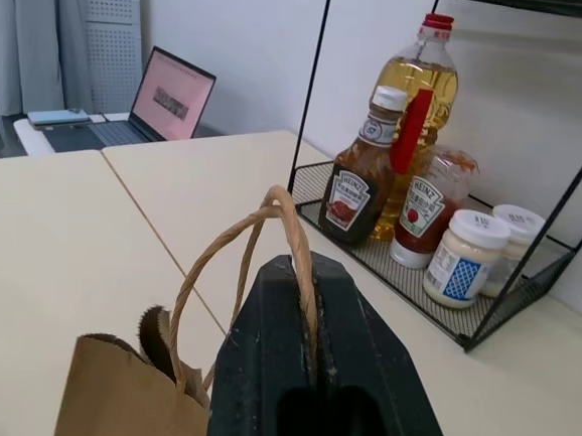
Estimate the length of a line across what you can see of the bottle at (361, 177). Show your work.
Real size: about 19.7 cm
Edge pixels: (342, 240), (389, 86)
Size in the image = sqrt((389 - 342)^2 + (240 - 86)^2) = 161 px
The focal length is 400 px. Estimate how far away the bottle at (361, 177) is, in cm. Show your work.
Depth = focal length * real size / size in the image = 400 * 19.7 / 161 = 48.9 cm
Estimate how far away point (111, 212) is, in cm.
51.9
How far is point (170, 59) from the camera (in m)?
1.107
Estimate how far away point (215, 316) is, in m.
0.393
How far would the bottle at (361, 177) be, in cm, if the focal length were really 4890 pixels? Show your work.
Depth = focal length * real size / size in the image = 4890 * 19.7 / 161 = 598.3 cm
